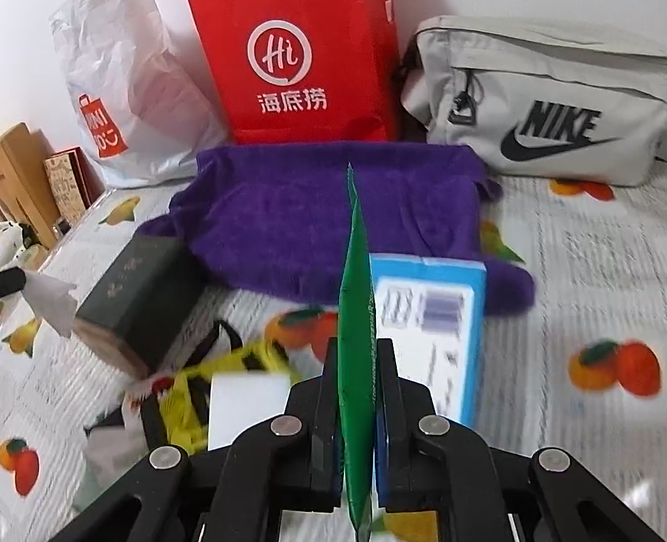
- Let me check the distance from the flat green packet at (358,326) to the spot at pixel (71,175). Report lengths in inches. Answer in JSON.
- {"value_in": 39.1}
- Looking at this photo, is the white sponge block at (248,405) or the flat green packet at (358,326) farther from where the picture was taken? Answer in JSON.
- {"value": "white sponge block"}
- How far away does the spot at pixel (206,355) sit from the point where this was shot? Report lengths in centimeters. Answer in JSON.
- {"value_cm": 29.6}
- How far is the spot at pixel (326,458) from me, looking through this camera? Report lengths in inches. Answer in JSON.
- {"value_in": 2.7}
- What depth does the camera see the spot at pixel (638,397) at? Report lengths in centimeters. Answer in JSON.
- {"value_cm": 20.8}
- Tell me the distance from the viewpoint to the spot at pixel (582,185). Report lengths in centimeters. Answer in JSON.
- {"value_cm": 37.8}
